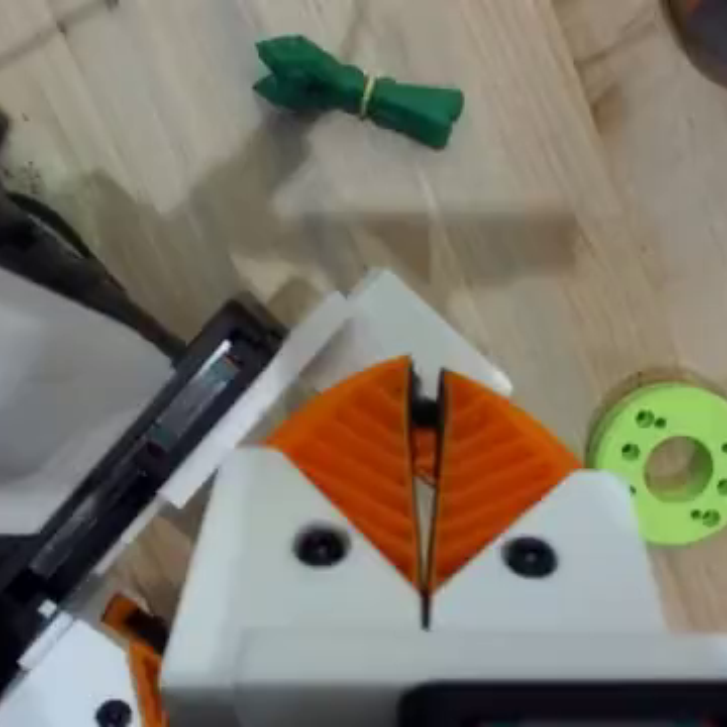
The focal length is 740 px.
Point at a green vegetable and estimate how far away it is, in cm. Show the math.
Pixel: (354, 91)
Edge pixels: (264, 64), (459, 116)
Apparent size = √((459 - 264)² + (116 - 64)²) = 202 px
Real size ≈ 9.4 cm
Distance = focal length · real size / apparent size = 740 · 9.4 / 202 = 34.4 cm
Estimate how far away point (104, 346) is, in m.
0.162
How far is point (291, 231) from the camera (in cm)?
37.5
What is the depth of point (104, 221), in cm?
36.9
